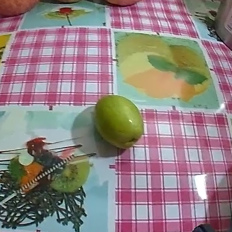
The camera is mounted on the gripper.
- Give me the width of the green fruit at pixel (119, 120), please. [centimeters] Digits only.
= 4.7
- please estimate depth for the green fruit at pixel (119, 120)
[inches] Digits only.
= 7.8
